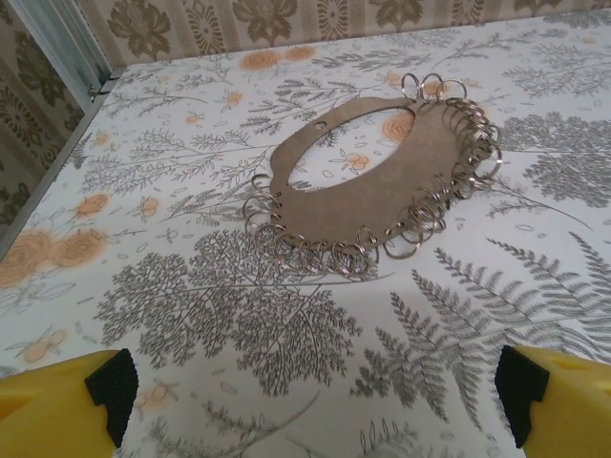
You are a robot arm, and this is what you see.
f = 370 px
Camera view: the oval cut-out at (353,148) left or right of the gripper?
right
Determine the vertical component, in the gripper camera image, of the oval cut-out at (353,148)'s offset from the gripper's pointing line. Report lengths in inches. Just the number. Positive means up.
0.3
